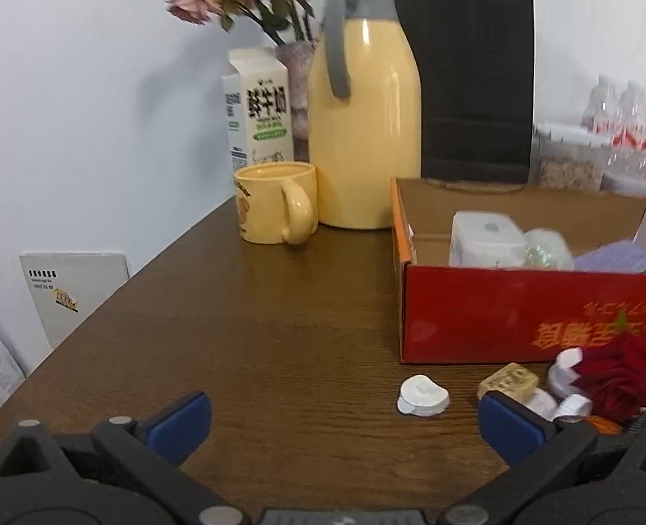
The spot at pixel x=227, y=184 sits 31.3 in from the camera.
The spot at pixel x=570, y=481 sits 2.7 in from the camera.
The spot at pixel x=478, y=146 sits 22.3 in from the camera.
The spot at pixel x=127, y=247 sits 35.6 in from the camera.
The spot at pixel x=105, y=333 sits 12.7 in from the camera.
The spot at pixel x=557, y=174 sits 21.2 in from the camera.
